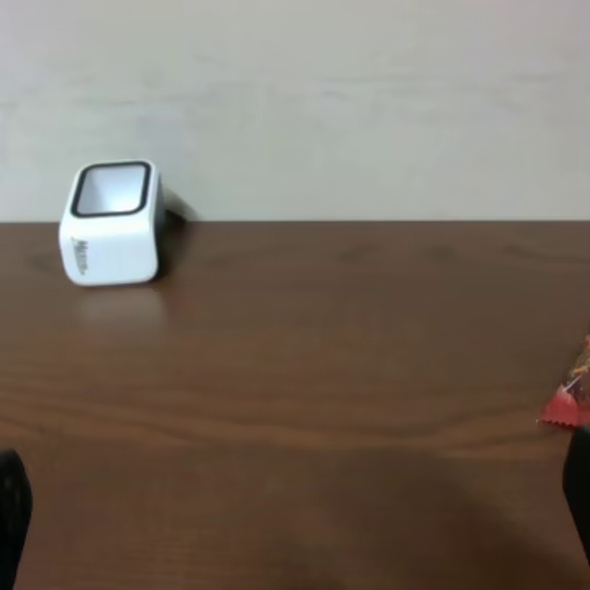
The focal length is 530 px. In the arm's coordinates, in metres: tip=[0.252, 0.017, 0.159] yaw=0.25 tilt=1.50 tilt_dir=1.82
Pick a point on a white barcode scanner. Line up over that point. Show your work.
White barcode scanner: pixel (113, 215)
Spot straight below the gripper: below the image
Error right in the image ≈ -0.161 m
Error up in the image ≈ 0.398 m
Image right, in the arm's axes = (cos(yaw), sin(yaw)) = (cos(0.25), sin(0.25)) = (0.969, 0.247)
Image up, in the arm's axes = (-sin(yaw), cos(yaw)) = (-0.247, 0.969)
Move = error right × image right + error up × image up = -0.161 × (0.969, 0.247) + 0.398 × (-0.247, 0.969) = (-0.254, 0.346) m
New position = tip + move = (0.252, 0.017) + (-0.254, 0.346) = (-0.002, 0.363) m
Length of the move = √((-0.254)² + 0.346²) = 0.429 m
Lined up to begin with (within 0.02 m)? 0.429 ≥ 0.02, so no
